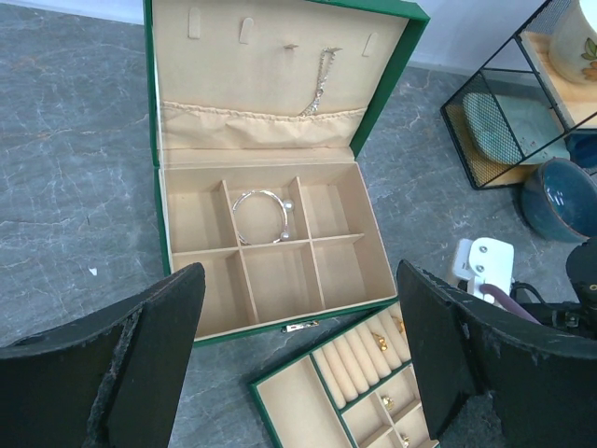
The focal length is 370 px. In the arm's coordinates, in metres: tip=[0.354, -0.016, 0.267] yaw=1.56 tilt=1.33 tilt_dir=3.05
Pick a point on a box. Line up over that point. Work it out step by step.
Box: pixel (239, 67)
Spot straight below the gripper: (229, 338)
Gap right in the image ~ -0.024 m (measured parallel to the ground, though from here the point appears right of the landing spot)
Gap up in the image ~ 0.210 m
Image right, in the arm's axes = (cos(yaw), sin(yaw)) = (cos(1.56), sin(1.56)) = (0.011, 1.000)
Image up, in the arm's axes = (-sin(yaw), cos(yaw)) = (-1.000, 0.011)
Move = gap right * image right + gap up * image up = -0.024 * (0.011, 1.000) + 0.210 * (-1.000, 0.011) = (-0.210, -0.022) m
Target = tip + move = (0.354, -0.016) + (-0.210, -0.022) = (0.144, -0.038) m
Length of the move = sqrt((-0.210)**2 + (-0.022)**2) = 0.211 m
Lined up before moving (within 0.02 m)? 0.211 >= 0.02, so no
